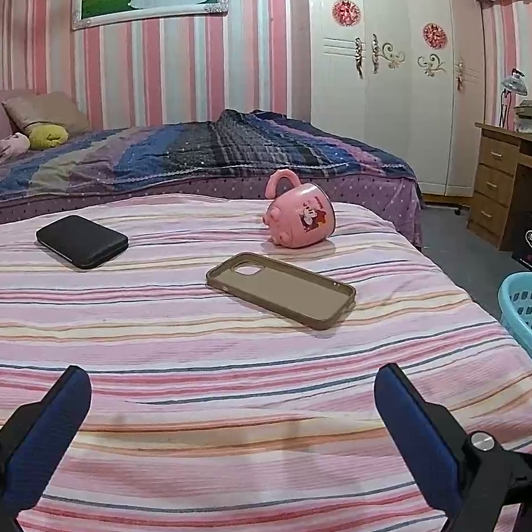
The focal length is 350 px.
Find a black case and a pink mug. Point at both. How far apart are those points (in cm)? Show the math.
Black case: pixel (85, 242), depth ≈ 44.5 cm
Pink mug: pixel (297, 219), depth ≈ 42.1 cm
Gap in the image plane ≈ 28.2 cm
Depth gap = 44.5 - 42.1 = 2.4 cm
Straight-line distance = √(gap in the image plane² + depth gap²) = √(28.2² + 2.4²) = 28.3 cm
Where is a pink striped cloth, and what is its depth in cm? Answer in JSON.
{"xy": [231, 491], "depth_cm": 16.5}
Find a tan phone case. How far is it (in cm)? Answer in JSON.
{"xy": [316, 301], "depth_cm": 33.3}
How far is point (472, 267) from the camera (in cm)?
148.2
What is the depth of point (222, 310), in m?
0.33
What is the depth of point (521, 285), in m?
0.35
